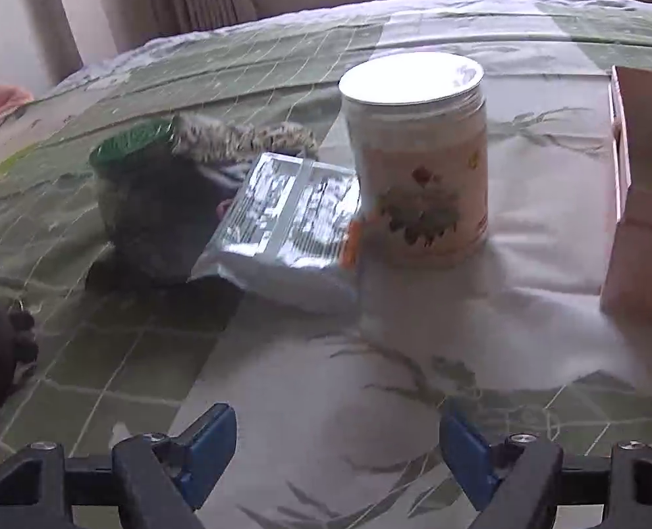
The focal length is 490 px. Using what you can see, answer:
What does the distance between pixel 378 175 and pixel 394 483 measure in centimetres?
15.0

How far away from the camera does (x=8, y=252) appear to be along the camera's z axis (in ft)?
1.272

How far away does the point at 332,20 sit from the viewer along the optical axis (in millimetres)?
1022

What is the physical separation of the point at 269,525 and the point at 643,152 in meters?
0.354

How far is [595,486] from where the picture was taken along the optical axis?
7.7 cm

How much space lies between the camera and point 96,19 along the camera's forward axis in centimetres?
159.5

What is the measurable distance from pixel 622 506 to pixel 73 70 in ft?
6.424

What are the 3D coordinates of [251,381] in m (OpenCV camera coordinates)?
(-0.035, 0.054, 0.223)

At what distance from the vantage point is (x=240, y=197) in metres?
0.291

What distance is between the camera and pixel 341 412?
0.660 feet

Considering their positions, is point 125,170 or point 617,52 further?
point 617,52

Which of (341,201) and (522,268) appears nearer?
(522,268)

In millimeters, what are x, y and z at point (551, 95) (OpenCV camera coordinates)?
(227, -175, 442)

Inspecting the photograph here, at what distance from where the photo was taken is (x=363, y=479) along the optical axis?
0.173m

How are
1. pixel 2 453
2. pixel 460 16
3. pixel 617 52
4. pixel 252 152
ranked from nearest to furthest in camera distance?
pixel 2 453 < pixel 252 152 < pixel 617 52 < pixel 460 16

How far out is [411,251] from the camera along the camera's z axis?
266 millimetres

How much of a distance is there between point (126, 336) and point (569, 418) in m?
0.232

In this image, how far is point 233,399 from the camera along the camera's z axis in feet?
0.704

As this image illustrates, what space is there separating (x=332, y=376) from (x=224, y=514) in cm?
7.9

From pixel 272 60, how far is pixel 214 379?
2.140ft

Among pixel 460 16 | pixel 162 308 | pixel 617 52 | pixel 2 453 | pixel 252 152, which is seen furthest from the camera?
pixel 460 16

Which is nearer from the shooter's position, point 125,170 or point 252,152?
point 125,170

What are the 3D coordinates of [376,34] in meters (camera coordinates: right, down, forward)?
(0.085, -0.401, 0.787)
